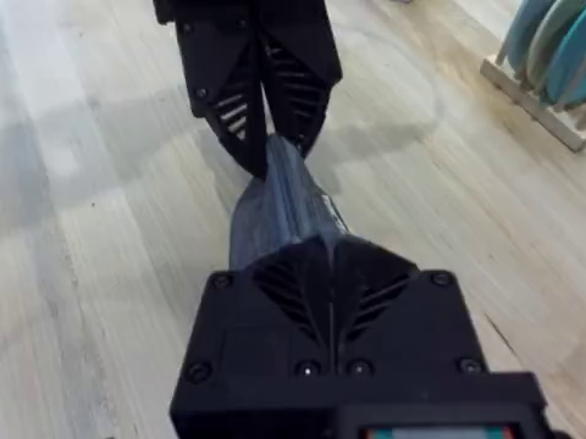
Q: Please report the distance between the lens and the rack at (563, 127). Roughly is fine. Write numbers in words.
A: thirty-eight centimetres
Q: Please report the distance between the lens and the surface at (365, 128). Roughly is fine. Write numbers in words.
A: thirty-nine centimetres
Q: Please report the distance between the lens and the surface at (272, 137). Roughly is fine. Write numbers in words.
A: twenty-seven centimetres
